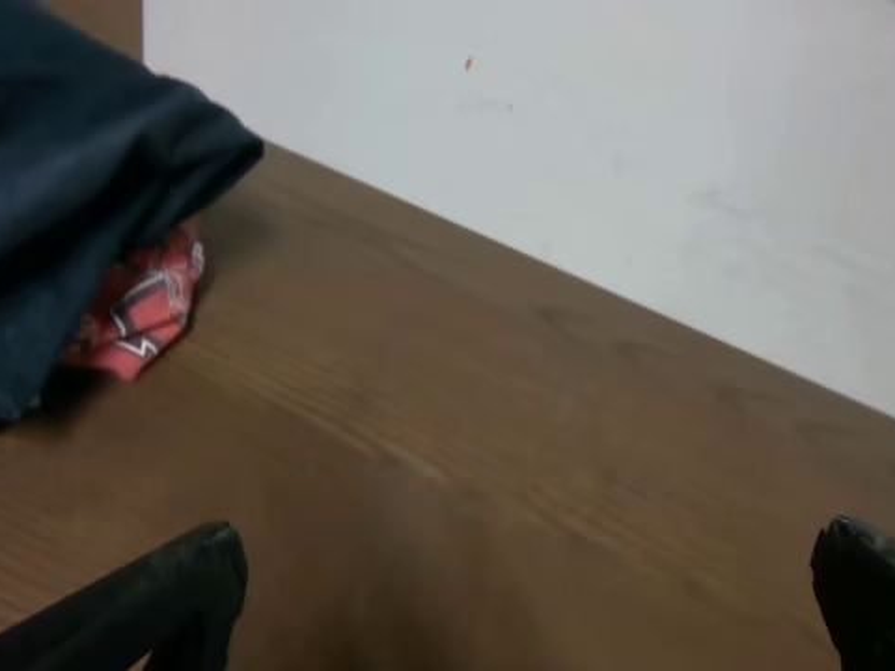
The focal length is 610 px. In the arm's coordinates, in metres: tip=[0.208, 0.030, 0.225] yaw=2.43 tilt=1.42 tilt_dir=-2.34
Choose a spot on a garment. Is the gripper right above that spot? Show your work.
Garment: pixel (86, 150)
Going straight down, the gripper lands: below the image
Offset right in the image ≈ -0.208 m
Offset up in the image ≈ 0.250 m
Image right, in the arm's axes = (cos(yaw), sin(yaw)) = (cos(2.43), sin(2.43)) = (-0.757, 0.653)
Image up, in the arm's axes = (-sin(yaw), cos(yaw)) = (-0.653, -0.757)
Move = offset right * image right + offset up * image up = -0.208 * (-0.757, 0.653) + 0.250 * (-0.653, -0.757) = (-0.006, -0.325) m
Target = tip + move = (0.208, 0.030) + (-0.006, -0.325) = (0.202, -0.295) m
Distance to move = sqrt((-0.006)^2 + (-0.325)^2) = 0.325 m
Lined up (within 0.02 m)? 0.325 >= 0.02, so no
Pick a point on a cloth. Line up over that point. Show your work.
Cloth: pixel (137, 317)
Going straight down, the gripper lands: below the image
Offset right in the image ≈ -0.185 m
Offset up in the image ≈ 0.257 m
Image right, in the arm's axes = (cos(yaw), sin(yaw)) = (cos(2.43), sin(2.43)) = (-0.757, 0.653)
Image up, in the arm's axes = (-sin(yaw), cos(yaw)) = (-0.653, -0.757)
Move = offset right * image right + offset up * image up = -0.185 * (-0.757, 0.653) + 0.257 * (-0.653, -0.757) = (-0.028, -0.315) m
Target = tip + move = (0.208, 0.030) + (-0.028, -0.315) = (0.180, -0.285) m
Distance to move = sqrt((-0.028)^2 + (-0.315)^2) = 0.316 m
Lined up before the move (within 0.02 m)? 0.316 >= 0.02, so no
